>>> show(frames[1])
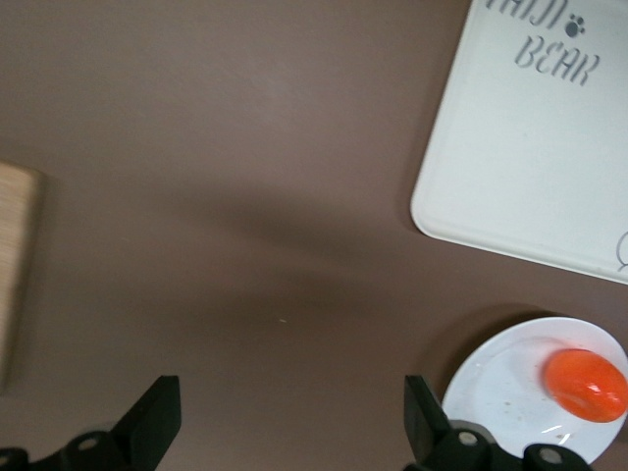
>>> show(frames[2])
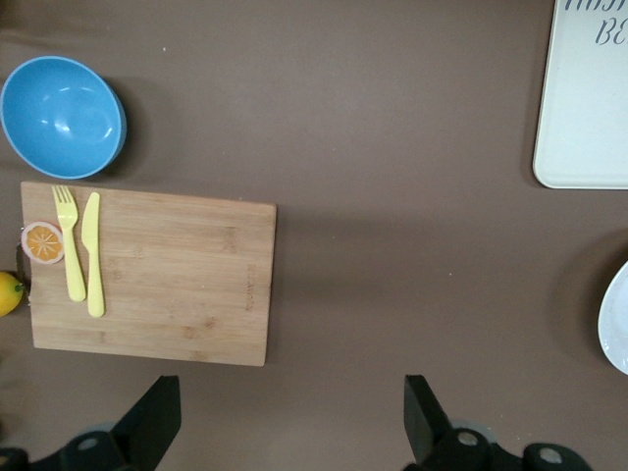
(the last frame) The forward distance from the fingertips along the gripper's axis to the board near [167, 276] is thirty-five centimetres.
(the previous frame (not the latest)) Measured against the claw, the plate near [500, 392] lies right.
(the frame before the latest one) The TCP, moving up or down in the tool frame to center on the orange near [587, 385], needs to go eleven centimetres down.
